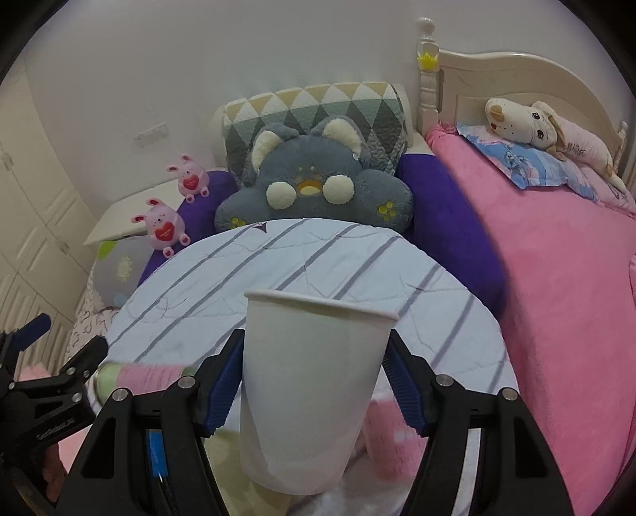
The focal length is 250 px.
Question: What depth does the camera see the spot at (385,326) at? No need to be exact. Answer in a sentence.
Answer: The camera is separated from the spot at (385,326) by 9 cm.

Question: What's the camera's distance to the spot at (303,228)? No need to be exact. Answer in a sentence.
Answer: In camera coordinates, the spot at (303,228) has a depth of 34 cm.

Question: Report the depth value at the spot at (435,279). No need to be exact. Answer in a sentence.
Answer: The spot at (435,279) lies at roughly 25 cm from the camera.

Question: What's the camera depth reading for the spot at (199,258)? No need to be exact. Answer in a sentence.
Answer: The distance from the camera to the spot at (199,258) comes out to 33 cm.

